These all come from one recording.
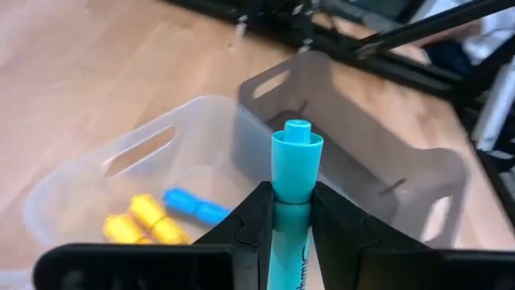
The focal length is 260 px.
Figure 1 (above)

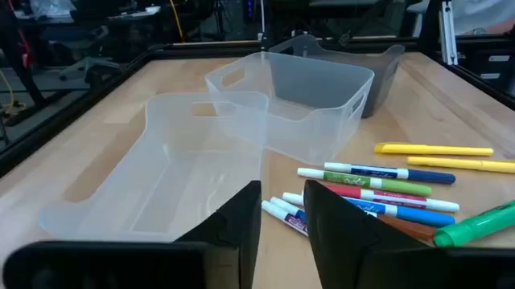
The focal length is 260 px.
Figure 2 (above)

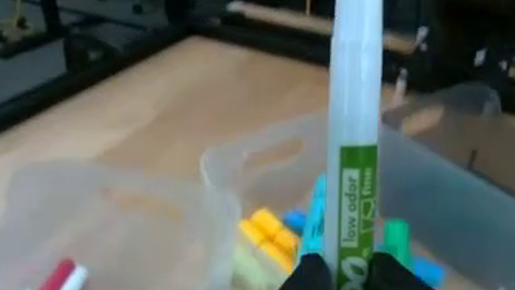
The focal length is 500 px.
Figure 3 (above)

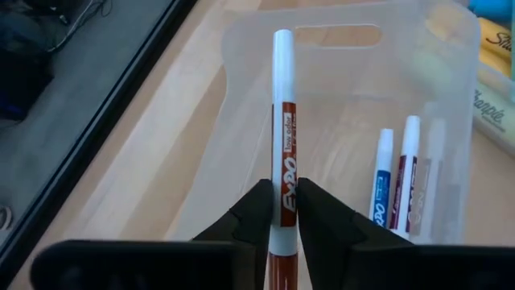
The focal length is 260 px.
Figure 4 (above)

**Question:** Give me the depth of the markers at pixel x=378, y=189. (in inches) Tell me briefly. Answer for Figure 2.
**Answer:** 11.0 in.

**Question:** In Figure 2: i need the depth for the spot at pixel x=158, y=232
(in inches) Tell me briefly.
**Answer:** 9.8 in or so.

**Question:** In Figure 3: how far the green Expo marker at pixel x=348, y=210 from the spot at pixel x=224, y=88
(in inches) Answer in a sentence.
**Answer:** I get 20.7 in.

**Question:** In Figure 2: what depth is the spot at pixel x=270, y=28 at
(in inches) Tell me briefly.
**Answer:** Approximately 26.6 in.

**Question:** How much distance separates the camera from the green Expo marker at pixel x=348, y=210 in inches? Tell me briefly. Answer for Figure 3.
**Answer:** Close to 3.8 in.

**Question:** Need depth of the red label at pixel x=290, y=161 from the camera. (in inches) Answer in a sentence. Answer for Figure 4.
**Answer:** The depth is 4.0 in.

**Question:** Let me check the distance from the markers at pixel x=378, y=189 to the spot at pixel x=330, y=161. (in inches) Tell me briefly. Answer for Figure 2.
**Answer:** 2.5 in or so.

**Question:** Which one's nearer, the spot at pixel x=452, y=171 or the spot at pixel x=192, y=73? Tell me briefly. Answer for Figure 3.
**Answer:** Looks like the spot at pixel x=452, y=171.

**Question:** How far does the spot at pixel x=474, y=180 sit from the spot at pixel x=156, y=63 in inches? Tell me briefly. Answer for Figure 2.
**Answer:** Somewhere around 26.5 in.

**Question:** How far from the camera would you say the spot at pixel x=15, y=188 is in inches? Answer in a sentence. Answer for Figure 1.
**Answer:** It's roughly 7.8 in from the lens.

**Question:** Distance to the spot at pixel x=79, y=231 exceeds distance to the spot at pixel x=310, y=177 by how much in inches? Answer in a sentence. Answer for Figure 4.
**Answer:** The spot at pixel x=79, y=231 is farther by 2.7 in.

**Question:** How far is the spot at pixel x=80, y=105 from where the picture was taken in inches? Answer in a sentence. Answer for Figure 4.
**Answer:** The depth is 84.7 in.

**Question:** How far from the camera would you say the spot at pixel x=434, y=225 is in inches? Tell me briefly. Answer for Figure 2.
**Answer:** About 9.2 in.

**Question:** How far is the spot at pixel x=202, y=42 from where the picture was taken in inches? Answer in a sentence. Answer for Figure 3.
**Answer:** It's roughly 29.3 in from the lens.

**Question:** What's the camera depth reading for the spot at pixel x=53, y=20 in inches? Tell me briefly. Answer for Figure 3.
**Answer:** Looks like 137.7 in.

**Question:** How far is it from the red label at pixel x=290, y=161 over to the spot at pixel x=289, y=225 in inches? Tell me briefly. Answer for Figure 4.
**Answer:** About 1.0 in.

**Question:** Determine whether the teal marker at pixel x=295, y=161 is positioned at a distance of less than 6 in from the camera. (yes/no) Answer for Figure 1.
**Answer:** Yes

